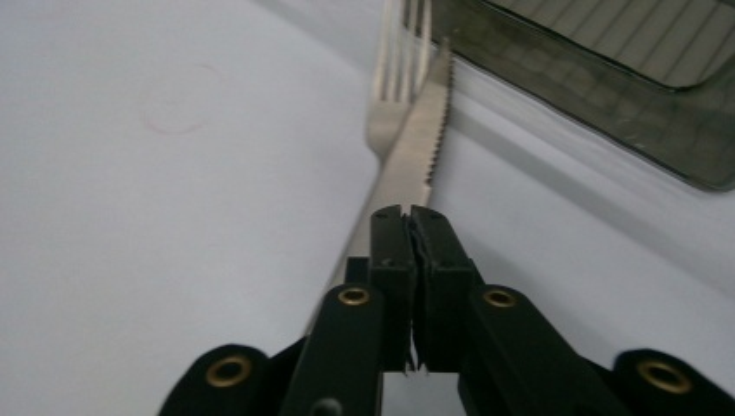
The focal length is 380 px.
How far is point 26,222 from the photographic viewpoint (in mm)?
152

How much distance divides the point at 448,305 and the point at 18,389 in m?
0.150

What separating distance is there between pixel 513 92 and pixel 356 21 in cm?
8.2

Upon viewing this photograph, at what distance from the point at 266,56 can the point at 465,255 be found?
0.146 meters

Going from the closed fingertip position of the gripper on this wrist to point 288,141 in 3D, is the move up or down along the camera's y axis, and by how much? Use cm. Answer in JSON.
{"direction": "up", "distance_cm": 3.4}

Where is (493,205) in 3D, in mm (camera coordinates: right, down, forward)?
(46, -1, 138)

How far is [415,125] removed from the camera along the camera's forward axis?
14.7cm

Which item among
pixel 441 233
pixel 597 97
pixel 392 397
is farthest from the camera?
pixel 597 97

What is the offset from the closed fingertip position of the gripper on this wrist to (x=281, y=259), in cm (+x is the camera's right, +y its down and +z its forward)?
(-4.0, 1.2, 2.4)

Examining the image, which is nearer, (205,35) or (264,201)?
(264,201)

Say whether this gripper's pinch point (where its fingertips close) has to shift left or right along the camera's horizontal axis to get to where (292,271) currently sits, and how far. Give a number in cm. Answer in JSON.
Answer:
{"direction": "left", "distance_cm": 3.6}

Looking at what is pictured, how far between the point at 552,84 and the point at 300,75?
10.6cm

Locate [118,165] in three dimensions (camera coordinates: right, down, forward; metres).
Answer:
(-0.106, -0.018, 0.159)

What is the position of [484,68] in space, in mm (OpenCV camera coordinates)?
(50, -60, 161)

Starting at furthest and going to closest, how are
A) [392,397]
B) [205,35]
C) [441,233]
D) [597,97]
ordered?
[205,35], [597,97], [392,397], [441,233]

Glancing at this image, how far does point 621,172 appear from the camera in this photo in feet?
0.454

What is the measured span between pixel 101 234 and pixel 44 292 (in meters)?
0.027

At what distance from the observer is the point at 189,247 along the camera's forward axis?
142 millimetres

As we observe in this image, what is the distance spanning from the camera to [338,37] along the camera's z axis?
0.582 ft

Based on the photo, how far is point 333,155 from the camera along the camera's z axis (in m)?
0.152

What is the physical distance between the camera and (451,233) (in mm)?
85

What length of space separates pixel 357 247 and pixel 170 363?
74 mm

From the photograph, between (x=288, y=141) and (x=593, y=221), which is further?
(x=288, y=141)

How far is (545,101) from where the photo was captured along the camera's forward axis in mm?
152

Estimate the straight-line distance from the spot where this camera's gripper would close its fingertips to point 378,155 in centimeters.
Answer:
4.7

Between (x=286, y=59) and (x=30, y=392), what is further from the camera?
(x=286, y=59)

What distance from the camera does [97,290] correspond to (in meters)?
0.138
